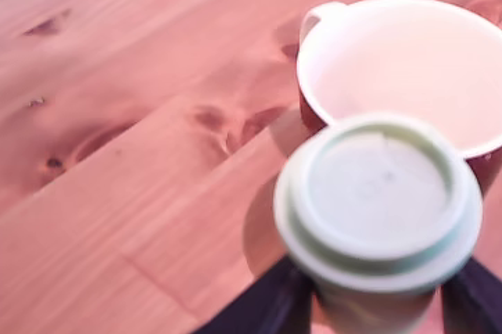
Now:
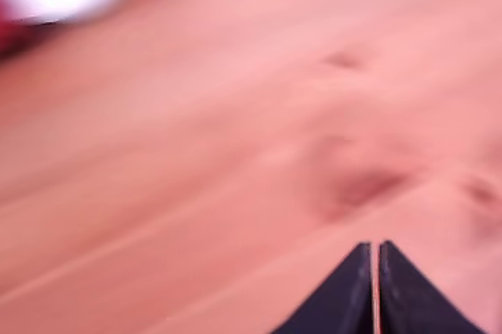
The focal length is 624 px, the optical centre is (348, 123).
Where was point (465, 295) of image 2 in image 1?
[195, 219]
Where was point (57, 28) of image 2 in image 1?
out of view
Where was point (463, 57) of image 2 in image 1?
[182, 4]
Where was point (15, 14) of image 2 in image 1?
out of view
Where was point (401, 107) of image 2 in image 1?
[114, 59]
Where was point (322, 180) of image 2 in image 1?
[19, 146]
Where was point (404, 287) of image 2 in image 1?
on the gripper
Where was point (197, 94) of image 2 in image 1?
out of view
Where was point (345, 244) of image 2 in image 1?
[49, 202]
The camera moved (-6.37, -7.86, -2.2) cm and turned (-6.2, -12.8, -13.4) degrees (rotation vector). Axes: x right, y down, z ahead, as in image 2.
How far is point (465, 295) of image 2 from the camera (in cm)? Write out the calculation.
Same point in image 1: (195, 219)
Lens distortion: small
Without the rotation = (195, 219) rotated by (6.2, 12.8, 13.4) degrees = (327, 129)
Shift in y = 129 − 295 = -166 px
Pixels from centre = 129 − 123 = 6 px
Depth = (focal length × move down − pixels from centre × move ahead) / shift = (624 × (-7.86) − 6 × (-2.2)) / (-166) = (-4904.64 − (-13.2)) / (-166) = -4891.44 / (-166) = 29.5 cm
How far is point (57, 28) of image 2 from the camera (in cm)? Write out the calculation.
Same point in image 1: out of view, so can't triangulate
Depth ≈ 38.6 cm
